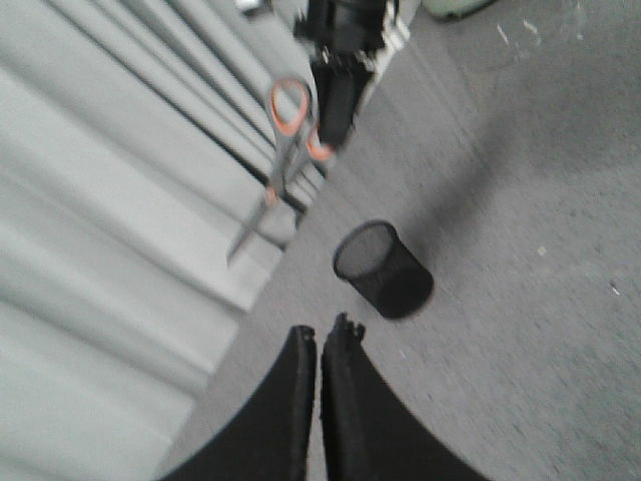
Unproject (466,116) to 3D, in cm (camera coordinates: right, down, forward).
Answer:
(23.5, -16.8, 80.4)

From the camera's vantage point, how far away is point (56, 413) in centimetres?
61.3

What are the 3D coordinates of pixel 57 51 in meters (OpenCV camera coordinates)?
(-0.336, -0.215, 0.636)

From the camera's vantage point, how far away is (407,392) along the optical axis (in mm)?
532

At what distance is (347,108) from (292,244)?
0.49m

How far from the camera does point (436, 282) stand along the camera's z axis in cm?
60.9

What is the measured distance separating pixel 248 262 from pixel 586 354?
0.52m

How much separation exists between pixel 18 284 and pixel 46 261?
0.04 metres

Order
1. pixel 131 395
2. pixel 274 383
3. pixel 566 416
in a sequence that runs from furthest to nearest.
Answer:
1. pixel 131 395
2. pixel 566 416
3. pixel 274 383

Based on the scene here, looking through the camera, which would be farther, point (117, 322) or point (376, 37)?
point (117, 322)

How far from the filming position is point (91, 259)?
25.48 inches

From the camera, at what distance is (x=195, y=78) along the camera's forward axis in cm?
75.2

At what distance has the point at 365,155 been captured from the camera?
928 mm

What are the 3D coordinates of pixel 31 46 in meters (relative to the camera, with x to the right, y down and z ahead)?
(-0.359, -0.216, 0.618)

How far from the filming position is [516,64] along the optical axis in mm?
813

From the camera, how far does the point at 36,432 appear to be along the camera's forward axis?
2.003ft

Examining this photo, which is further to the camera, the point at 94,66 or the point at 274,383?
the point at 94,66

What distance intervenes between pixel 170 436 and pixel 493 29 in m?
0.89

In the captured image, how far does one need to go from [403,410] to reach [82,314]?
665 millimetres

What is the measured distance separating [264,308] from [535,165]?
451mm

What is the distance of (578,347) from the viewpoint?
45.1 centimetres

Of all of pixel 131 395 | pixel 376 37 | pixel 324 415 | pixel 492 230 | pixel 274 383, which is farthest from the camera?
pixel 131 395

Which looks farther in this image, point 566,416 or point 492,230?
point 492,230
